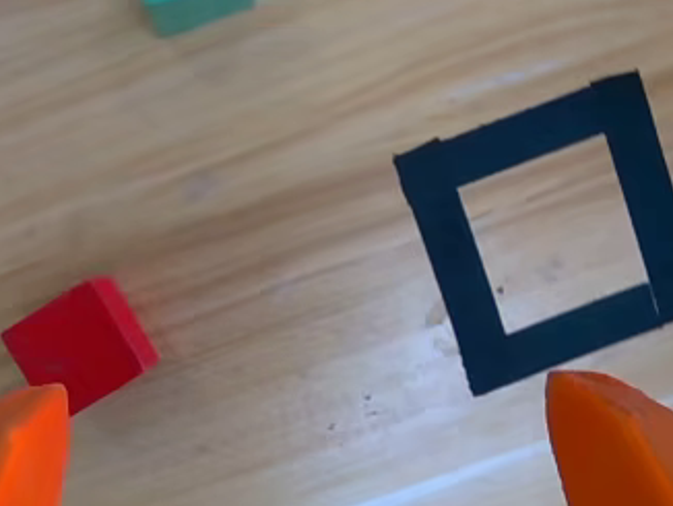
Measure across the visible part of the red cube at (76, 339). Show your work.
Actual size ≈ 3.9 cm
Edge pixels: (52, 299), (109, 392)
Size in the image = sqrt((109 - 52)^2 + (392 - 299)^2) = 109 px
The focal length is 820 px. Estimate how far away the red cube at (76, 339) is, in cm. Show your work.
Depth = focal length * actual size / size in the image = 820 * 3.9 / 109 = 29.3 cm
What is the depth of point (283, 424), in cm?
33.8
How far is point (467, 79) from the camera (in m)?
0.321
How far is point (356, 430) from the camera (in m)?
0.338
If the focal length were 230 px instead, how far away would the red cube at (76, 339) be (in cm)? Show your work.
Depth = focal length * actual size / size in the image = 230 * 3.9 / 109 = 8.2 cm
